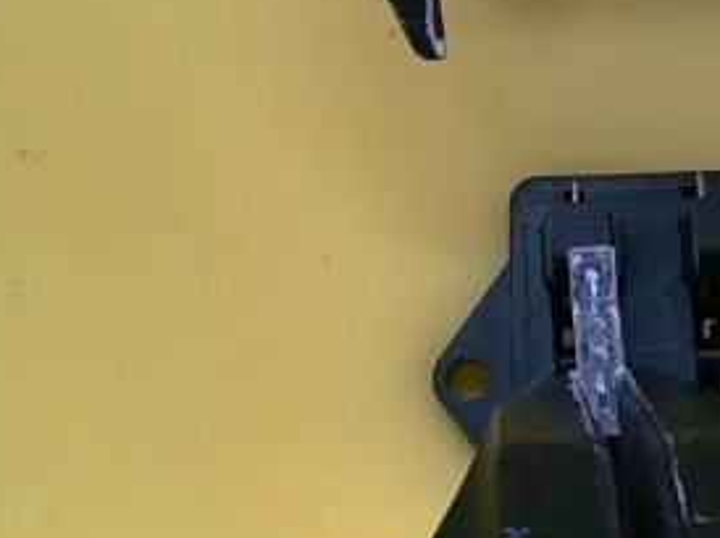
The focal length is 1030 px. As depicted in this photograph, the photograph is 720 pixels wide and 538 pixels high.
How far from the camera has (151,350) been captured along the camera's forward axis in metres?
0.126

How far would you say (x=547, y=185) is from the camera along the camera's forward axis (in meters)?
0.122

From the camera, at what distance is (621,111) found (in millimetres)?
128

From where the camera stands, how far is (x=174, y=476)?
0.121m

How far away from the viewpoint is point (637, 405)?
0.287 feet

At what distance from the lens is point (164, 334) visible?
12.6cm

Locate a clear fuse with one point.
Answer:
(589, 305)

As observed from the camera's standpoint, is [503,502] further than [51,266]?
No

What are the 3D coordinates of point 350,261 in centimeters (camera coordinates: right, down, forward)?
(-0.1, -0.1, 12.6)

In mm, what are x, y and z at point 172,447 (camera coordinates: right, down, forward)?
(-21, 21, 122)

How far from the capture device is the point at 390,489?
118 millimetres

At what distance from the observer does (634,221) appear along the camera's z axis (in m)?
0.113

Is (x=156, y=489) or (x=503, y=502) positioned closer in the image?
(x=503, y=502)

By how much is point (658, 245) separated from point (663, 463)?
0.140ft

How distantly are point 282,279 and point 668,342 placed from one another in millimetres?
47

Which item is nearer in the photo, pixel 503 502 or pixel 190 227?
pixel 503 502

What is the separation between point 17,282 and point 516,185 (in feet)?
0.200

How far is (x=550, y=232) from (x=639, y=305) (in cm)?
1.3
